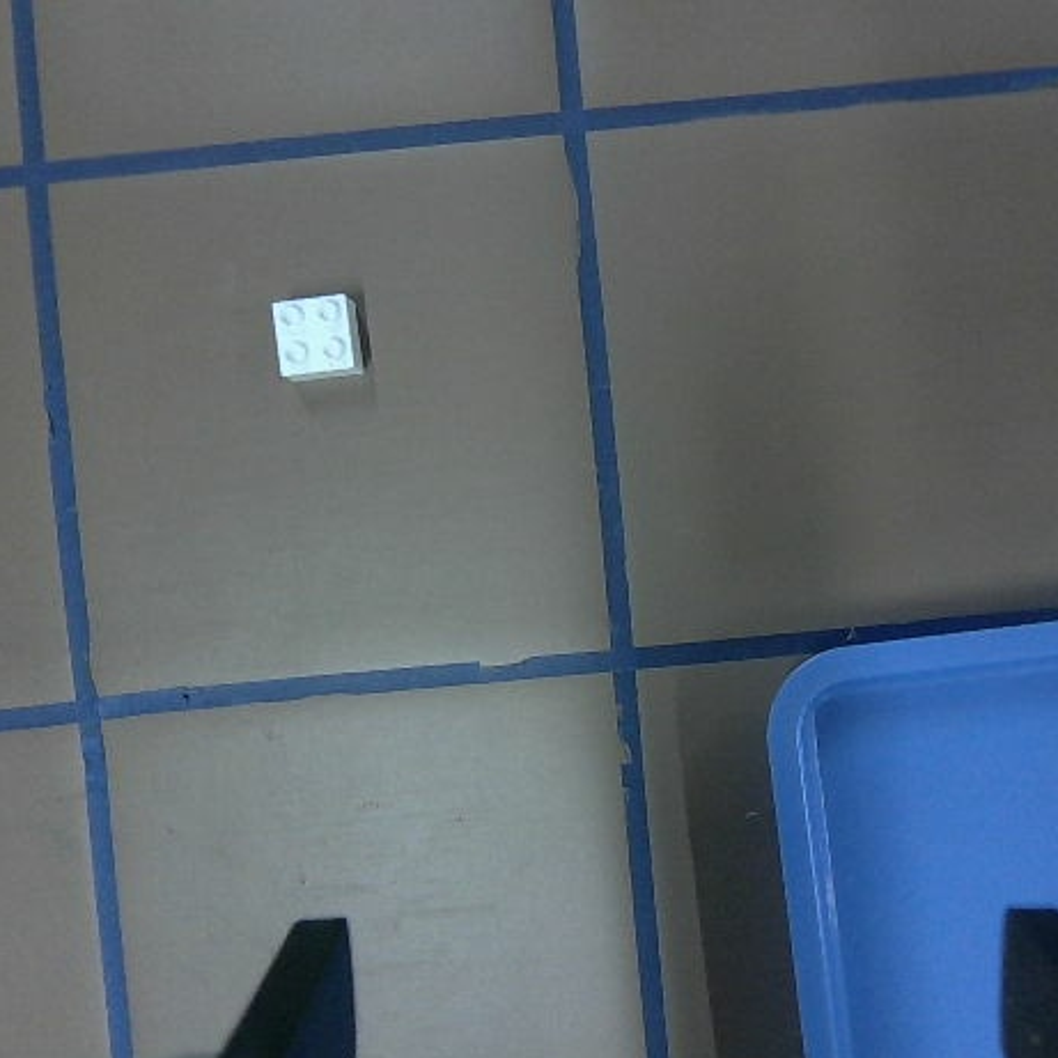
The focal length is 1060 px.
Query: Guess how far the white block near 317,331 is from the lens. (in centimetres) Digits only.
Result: 45.3
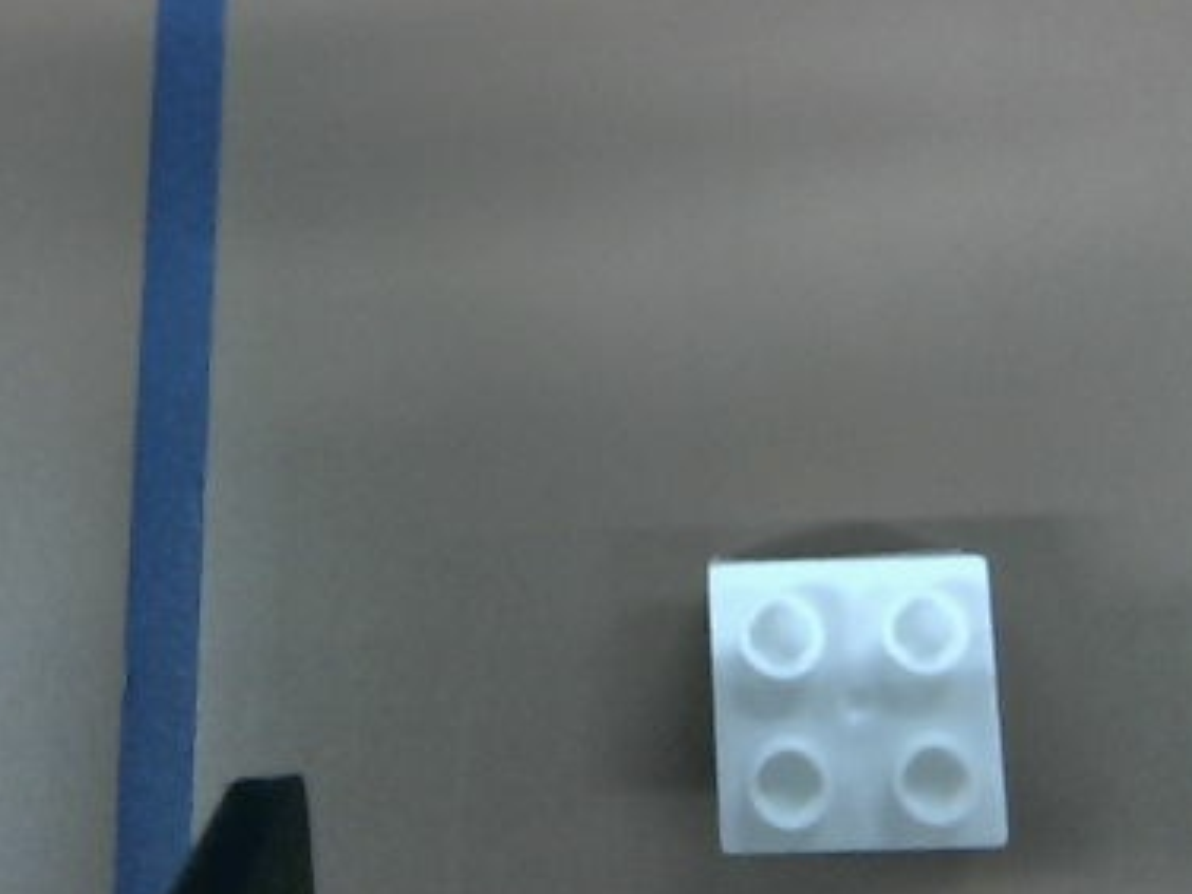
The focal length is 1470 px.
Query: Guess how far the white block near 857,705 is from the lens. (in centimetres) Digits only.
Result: 16.6
